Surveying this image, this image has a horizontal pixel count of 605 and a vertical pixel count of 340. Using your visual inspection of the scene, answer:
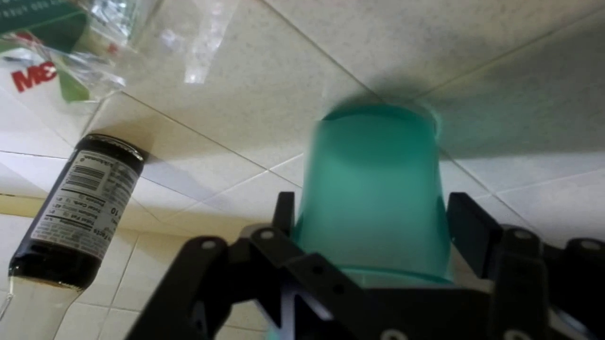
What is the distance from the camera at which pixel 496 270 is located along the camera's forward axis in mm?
94

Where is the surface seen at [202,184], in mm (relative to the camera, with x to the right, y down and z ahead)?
(-87, 11, 293)

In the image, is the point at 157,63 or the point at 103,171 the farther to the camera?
the point at 103,171

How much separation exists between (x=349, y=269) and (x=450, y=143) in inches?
3.94

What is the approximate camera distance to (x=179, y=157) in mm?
255

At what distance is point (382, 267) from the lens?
13.3 centimetres

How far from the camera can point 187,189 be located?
307mm

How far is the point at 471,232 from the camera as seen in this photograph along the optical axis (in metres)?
0.133

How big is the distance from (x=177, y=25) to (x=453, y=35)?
114 mm

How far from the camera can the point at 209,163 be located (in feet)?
0.842

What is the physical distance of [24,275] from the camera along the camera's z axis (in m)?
0.201

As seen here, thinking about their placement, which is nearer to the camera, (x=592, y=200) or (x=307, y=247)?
(x=307, y=247)

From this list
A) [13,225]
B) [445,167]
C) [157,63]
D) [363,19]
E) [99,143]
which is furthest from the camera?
[13,225]

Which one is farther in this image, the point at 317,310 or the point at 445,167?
the point at 445,167

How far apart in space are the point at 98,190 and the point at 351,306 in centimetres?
20.8

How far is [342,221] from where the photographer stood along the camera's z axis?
0.476 feet

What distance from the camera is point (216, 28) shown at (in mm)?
148

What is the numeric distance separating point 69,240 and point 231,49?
0.154 m

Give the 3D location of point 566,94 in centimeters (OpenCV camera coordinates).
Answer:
(11.2, -3.3, 14.9)

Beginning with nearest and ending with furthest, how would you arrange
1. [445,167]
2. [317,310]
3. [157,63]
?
1. [317,310]
2. [157,63]
3. [445,167]

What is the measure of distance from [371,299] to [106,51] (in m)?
0.150

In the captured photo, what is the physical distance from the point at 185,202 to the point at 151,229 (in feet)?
0.441

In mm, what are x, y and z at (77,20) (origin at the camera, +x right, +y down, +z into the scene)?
(-86, -57, 131)
